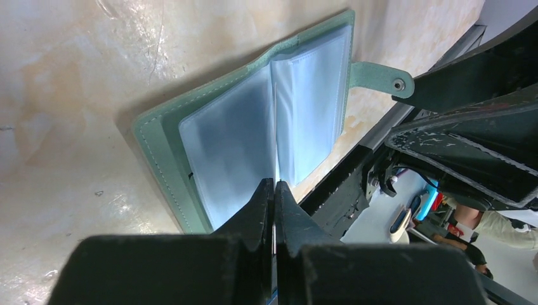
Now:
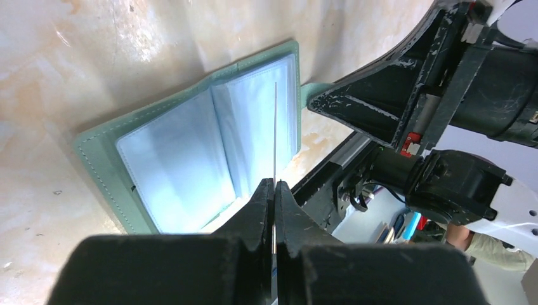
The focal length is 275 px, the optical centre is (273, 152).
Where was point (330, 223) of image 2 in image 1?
[358, 209]
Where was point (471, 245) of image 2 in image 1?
[480, 224]
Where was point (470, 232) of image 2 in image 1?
[480, 212]
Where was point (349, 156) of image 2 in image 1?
[380, 139]
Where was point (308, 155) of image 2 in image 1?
[343, 139]
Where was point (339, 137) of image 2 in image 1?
[373, 119]
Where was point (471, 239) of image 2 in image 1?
[480, 218]
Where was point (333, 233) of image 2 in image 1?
[357, 219]
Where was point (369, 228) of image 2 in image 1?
[389, 211]
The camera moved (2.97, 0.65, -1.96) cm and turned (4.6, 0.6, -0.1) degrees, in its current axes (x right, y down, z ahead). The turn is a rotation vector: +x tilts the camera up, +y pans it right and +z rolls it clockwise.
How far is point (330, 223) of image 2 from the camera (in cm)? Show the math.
In image 1: (358, 209)
Lens distortion: small
Corrected for the turn = (358, 209) rotated by (-4.6, -0.6, 0.1) degrees = (356, 232)
Disparity in x = 356 - 330 = 26 px
Pixels from centre = 356 - 273 = 83 px
Depth = (focal length · move right - pixels from centre · move ahead) / disparity = (275 · 2.97 - 83 · (-1.96)) / 26 = (816.75 - (-162.68)) / 26 = 979.43 / 26 = 37.7 cm
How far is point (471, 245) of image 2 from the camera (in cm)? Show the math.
In image 1: (480, 224)
Lens distortion: small
Corrected for the turn = (480, 224) rotated by (-4.6, -0.6, 0.1) degrees = (480, 248)
Disparity in x = 480 - 471 = 9 px, too small to triangulate
Depth ≈ 131.7 cm
